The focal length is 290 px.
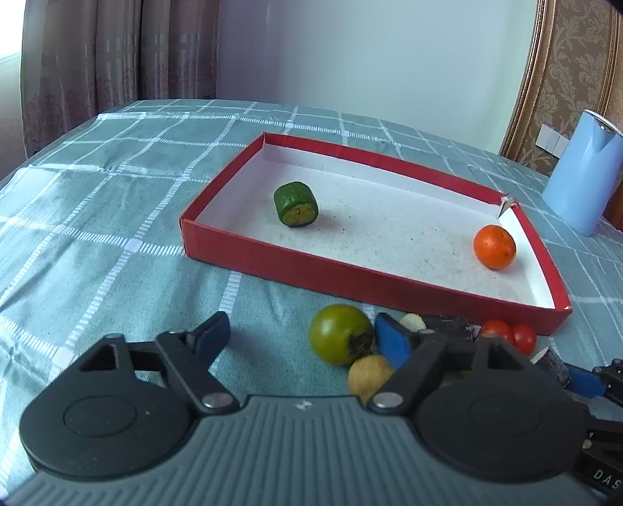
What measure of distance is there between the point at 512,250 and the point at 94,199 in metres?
0.407

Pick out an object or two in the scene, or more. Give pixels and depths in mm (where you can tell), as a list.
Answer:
- green tomato (340, 339): 130 mm
- blue kettle (582, 177)
- red box lid (296, 269): 179 mm
- orange (495, 246): 223 mm
- green checked sheet (117, 218): 221 mm

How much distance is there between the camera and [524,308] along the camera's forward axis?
0.158 metres

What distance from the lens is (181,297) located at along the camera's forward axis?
172 millimetres

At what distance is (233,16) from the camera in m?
0.919

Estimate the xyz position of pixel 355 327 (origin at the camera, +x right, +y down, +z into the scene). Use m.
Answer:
(0.024, 0.038, 0.131)

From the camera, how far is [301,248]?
0.220 m

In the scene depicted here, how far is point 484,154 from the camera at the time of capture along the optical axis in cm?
57.2

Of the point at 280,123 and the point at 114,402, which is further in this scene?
the point at 280,123

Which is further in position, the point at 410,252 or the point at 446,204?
the point at 446,204

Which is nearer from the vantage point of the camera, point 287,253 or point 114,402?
point 114,402

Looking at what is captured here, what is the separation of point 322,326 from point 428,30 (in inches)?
44.47

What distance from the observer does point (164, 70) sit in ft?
2.532

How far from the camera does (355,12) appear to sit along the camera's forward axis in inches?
31.84

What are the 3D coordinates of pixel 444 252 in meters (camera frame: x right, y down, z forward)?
(0.129, 0.004, 0.246)

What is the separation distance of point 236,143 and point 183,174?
0.353 ft

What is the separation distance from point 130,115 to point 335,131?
380 mm

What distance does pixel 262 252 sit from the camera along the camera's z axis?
0.174m
